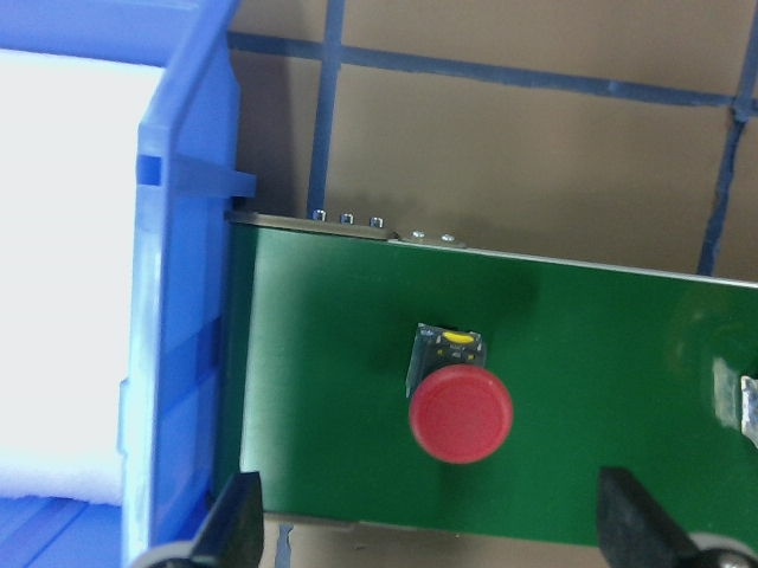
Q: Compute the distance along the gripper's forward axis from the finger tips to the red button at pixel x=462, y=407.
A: Still 0.070 m.
